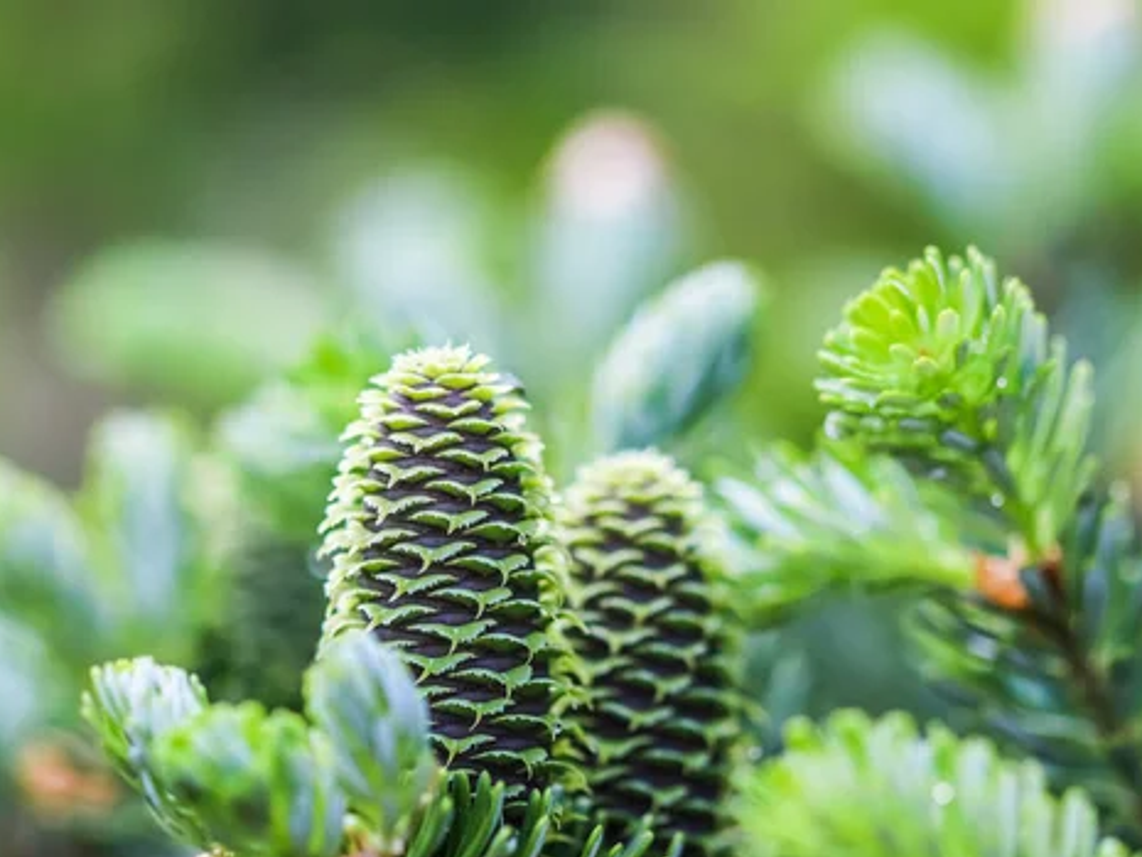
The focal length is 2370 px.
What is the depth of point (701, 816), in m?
0.29
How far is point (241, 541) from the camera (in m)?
0.35
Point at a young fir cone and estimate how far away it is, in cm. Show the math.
Position in the image: (453, 558)
Opposite edges: (408, 352), (512, 789)
Apparent size = √((512 - 408)² + (789 - 352)²) = 449 px
Real size ≈ 5.0 cm
Depth = focal length × real size / apparent size = 2370 × 5.0 / 449 = 26.4 cm
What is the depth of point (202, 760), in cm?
23.1
